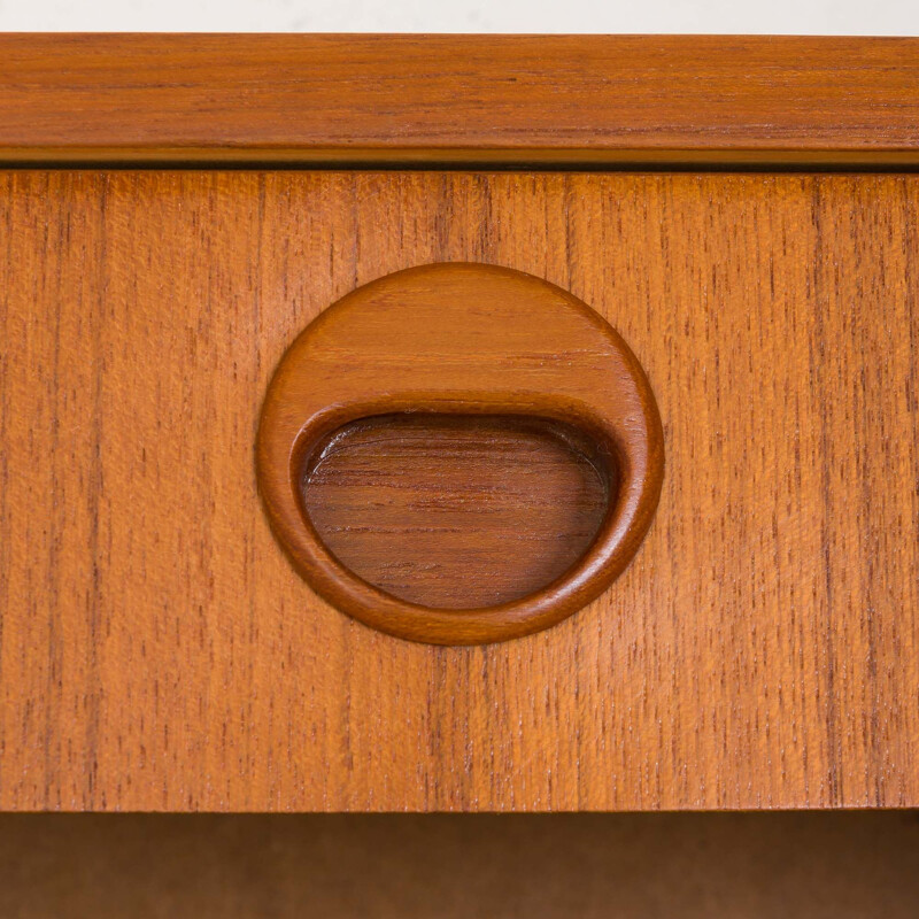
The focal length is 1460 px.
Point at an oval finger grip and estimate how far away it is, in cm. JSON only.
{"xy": [473, 411], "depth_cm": 23.9}
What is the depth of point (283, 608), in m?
0.23
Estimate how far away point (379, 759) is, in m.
0.23
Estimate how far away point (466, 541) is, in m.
0.25
